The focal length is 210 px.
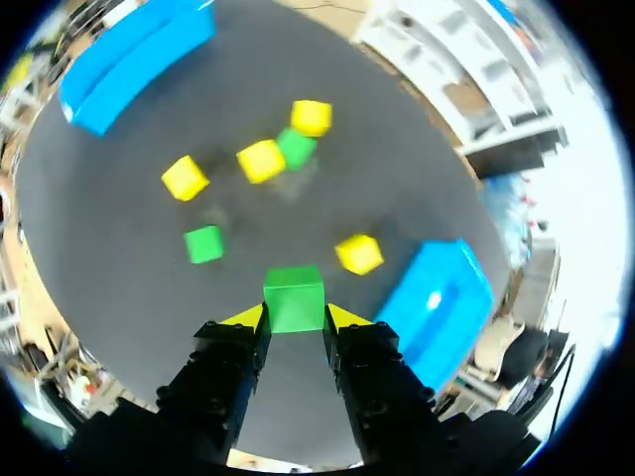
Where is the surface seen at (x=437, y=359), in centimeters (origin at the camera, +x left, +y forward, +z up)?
(-21.8, 24.7, -21.2)

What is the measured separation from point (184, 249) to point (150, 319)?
0.363ft

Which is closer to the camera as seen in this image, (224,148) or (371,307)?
(224,148)

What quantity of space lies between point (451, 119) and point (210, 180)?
61.06 inches

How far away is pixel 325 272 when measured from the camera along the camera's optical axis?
23.2cm

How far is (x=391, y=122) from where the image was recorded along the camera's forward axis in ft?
0.79

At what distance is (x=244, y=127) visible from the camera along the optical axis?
20.8 cm

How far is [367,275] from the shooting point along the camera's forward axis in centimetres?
24.2

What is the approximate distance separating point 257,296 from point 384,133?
0.26m

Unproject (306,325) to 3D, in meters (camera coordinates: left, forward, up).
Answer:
(-0.001, 0.107, -0.052)

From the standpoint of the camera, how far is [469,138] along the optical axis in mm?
1031

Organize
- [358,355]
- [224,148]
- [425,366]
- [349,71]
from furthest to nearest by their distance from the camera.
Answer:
[425,366]
[349,71]
[224,148]
[358,355]

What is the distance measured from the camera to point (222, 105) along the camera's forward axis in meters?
0.20

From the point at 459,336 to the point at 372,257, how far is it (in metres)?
0.23

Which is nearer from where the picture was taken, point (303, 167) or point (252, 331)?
point (252, 331)

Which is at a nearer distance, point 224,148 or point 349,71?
point 224,148

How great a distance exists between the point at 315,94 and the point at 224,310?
280 mm

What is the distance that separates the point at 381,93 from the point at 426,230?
20.6cm

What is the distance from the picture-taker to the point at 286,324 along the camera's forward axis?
106 mm

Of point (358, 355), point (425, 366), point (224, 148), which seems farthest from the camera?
point (425, 366)

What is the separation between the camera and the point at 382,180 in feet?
0.79

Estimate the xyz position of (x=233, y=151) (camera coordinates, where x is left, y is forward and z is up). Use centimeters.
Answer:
(7.8, 20.8, 8.8)

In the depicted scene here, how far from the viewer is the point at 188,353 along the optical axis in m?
0.20
